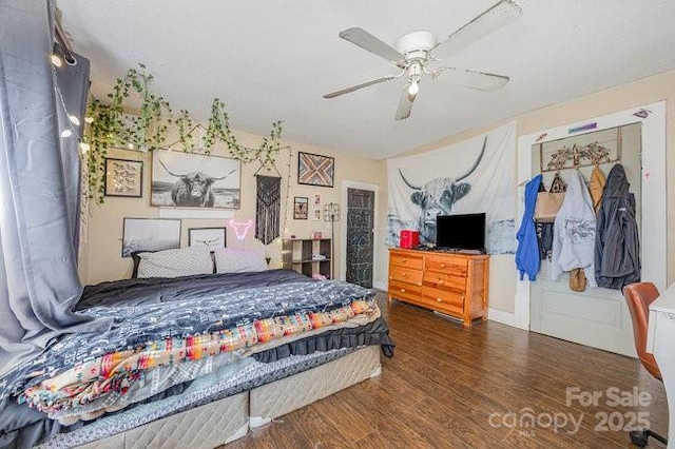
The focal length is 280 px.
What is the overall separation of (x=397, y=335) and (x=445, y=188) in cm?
226

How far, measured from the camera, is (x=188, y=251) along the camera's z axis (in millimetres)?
3051

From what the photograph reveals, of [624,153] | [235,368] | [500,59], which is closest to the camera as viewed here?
[235,368]

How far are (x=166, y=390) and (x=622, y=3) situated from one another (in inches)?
128

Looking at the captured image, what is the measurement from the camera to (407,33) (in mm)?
1815

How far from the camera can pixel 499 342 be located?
282 centimetres

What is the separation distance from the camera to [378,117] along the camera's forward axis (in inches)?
128

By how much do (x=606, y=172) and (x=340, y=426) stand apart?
3259 mm

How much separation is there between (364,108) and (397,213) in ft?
7.35

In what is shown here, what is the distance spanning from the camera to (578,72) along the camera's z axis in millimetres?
2303

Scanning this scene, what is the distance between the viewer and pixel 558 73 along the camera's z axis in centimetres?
232

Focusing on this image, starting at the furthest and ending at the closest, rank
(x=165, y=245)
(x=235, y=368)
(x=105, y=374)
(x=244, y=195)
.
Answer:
(x=244, y=195)
(x=165, y=245)
(x=235, y=368)
(x=105, y=374)

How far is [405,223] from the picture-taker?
4668 millimetres

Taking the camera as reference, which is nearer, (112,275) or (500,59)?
(500,59)

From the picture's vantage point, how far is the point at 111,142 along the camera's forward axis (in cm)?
286

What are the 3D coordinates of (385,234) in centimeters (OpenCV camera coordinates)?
(87, 18, 503)

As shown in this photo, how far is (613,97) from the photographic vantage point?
262cm

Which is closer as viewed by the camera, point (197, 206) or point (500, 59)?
point (500, 59)

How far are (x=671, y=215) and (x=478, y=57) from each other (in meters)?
2.15

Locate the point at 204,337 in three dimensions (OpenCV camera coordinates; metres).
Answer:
(-0.70, 0.59, 1.44)

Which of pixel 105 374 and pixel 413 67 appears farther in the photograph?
pixel 413 67

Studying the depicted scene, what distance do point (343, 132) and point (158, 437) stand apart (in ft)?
11.4

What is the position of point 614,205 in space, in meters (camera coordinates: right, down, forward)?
(2.51, -0.18, 2.51)
